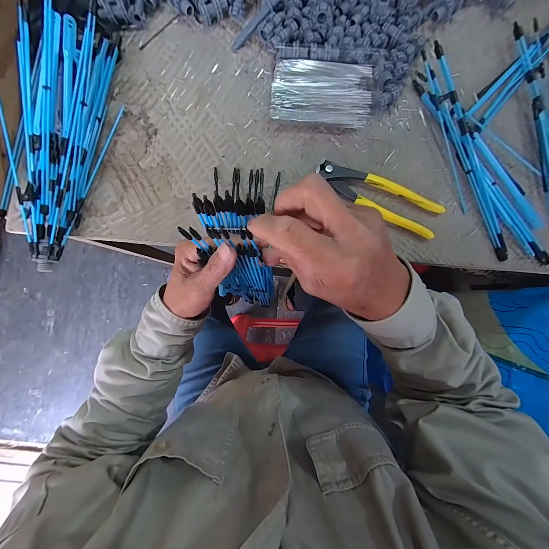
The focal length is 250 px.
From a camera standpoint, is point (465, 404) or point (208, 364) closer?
point (465, 404)

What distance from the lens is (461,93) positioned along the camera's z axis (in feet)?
1.093

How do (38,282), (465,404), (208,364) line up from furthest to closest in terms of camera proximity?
(38,282) → (208,364) → (465,404)

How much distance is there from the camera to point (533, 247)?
301 millimetres

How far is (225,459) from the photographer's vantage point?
0.223 m

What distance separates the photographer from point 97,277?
107.8cm

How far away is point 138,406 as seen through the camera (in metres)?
0.256

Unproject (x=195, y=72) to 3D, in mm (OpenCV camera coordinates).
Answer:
(-108, -277, 343)

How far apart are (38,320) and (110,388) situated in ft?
3.824

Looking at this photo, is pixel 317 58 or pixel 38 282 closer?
pixel 317 58

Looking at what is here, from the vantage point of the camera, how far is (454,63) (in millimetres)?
343

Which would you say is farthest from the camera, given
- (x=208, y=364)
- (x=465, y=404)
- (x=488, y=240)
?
(x=208, y=364)

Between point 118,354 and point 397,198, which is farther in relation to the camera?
point 397,198

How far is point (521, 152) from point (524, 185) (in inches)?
1.76

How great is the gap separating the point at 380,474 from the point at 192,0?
57.3cm

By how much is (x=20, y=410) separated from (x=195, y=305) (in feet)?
4.491

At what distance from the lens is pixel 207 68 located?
344 mm

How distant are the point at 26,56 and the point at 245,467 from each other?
1.655 ft

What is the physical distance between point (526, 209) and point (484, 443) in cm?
27.8

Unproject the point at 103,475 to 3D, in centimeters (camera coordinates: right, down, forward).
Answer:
(-14.1, 16.6, 20.6)

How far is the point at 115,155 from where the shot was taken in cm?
33.3

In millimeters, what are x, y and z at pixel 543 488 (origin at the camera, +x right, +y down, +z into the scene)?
(201, 160, 183)

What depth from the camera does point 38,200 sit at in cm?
28.3
